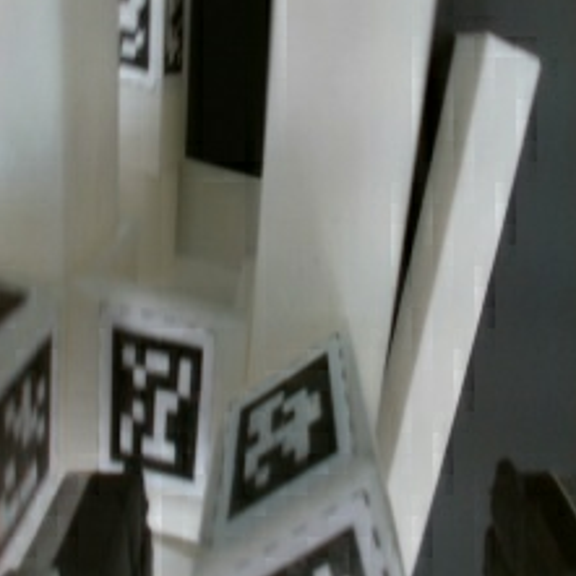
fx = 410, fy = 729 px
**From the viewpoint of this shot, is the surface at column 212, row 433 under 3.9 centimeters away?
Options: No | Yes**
No

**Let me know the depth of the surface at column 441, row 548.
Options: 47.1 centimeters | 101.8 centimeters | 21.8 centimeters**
21.8 centimeters

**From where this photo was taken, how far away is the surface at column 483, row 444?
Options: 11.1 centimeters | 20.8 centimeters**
20.8 centimeters

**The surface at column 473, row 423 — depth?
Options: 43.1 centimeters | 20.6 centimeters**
20.6 centimeters

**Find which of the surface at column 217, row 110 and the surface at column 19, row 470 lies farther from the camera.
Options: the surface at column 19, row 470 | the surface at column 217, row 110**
the surface at column 217, row 110

